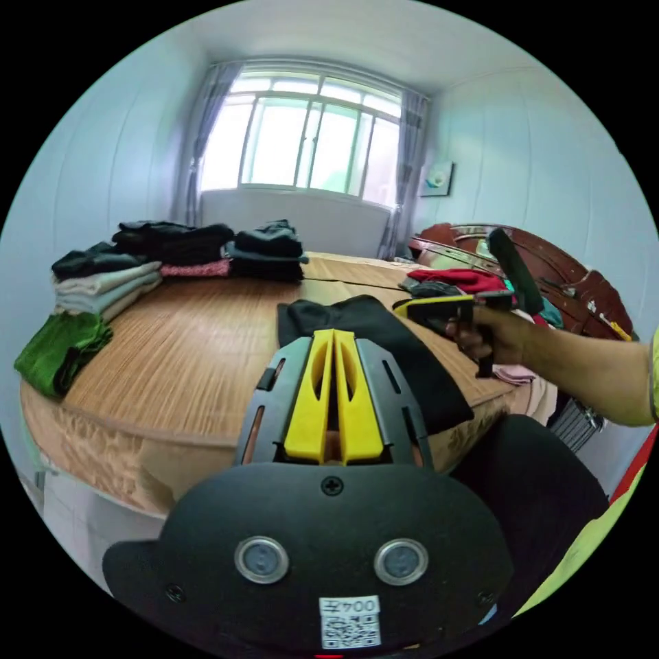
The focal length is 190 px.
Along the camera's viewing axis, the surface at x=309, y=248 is 2.779m out.
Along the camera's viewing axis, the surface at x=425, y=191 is 2.319m out.
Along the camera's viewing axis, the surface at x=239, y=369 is 0.386m out.
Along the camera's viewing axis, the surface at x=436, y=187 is 2.107m out.
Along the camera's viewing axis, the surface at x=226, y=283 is 0.833m out.
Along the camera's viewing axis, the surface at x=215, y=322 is 0.527m out.
